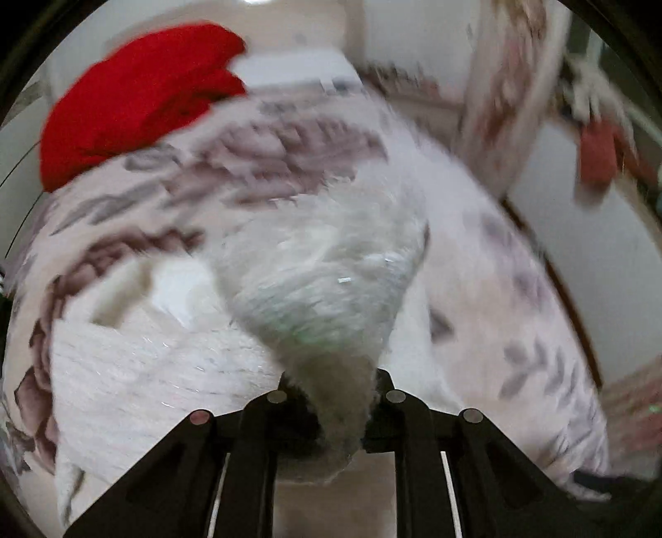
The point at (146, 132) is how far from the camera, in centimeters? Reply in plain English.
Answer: From where the picture was taken, the point at (146, 132) is about 49.0 cm away.
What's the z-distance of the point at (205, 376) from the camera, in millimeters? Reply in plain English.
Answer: The distance between the lens and the point at (205, 376) is 236 mm.
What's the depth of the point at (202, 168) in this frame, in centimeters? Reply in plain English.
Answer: Looking through the camera, the point at (202, 168) is about 47.1 cm away.
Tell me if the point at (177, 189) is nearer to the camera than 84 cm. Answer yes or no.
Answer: Yes.
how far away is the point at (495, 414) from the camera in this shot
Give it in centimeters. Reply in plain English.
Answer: The range from the camera to the point at (495, 414) is 22.9 cm.
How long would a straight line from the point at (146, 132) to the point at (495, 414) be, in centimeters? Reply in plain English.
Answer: Between the point at (146, 132) and the point at (495, 414), the distance is 98.9 cm.
